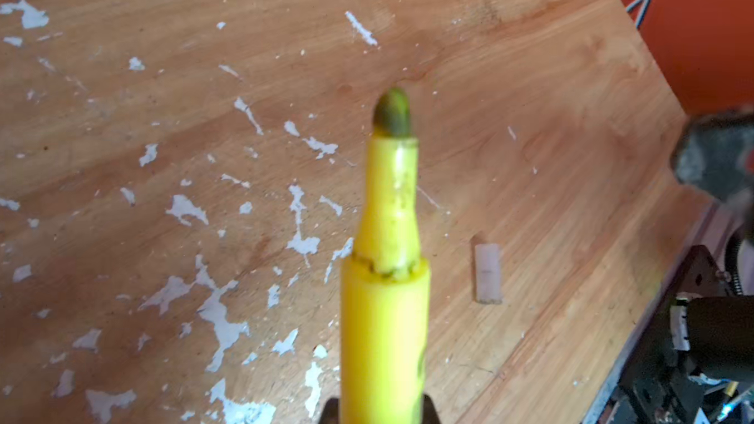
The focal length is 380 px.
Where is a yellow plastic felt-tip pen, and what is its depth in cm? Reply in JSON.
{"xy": [385, 268], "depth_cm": 5.9}
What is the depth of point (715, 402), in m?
0.33
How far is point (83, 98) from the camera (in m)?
0.17
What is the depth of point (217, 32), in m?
0.21
